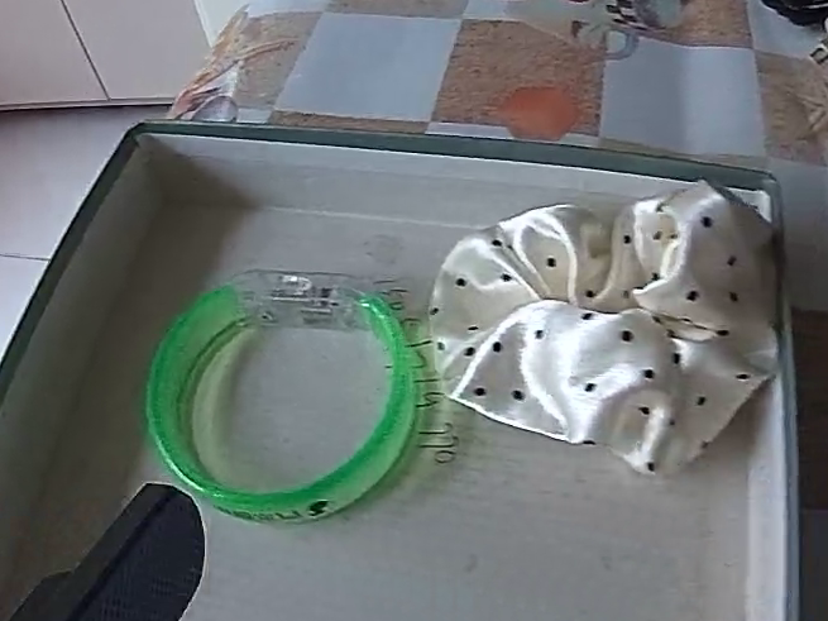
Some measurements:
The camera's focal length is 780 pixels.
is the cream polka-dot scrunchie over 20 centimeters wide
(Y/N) N
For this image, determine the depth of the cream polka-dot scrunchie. Approximately 18.7 centimeters
